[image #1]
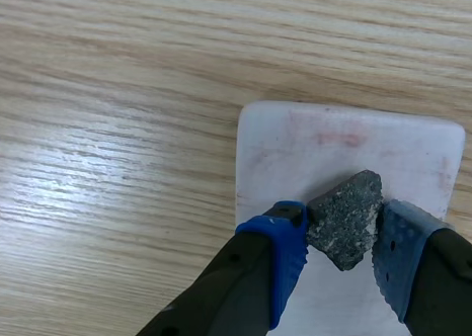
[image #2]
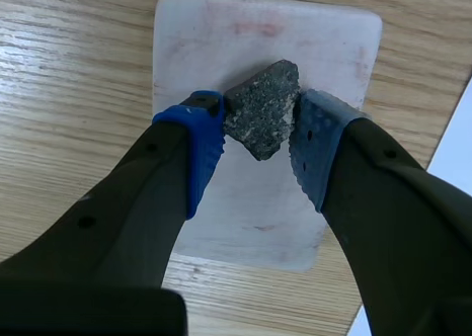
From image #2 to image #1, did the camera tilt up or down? up
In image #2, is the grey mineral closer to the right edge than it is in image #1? no
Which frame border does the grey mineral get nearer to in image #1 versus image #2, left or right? right
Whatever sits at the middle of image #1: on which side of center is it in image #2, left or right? left
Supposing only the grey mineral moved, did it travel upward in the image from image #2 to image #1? no
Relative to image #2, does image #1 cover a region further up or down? up
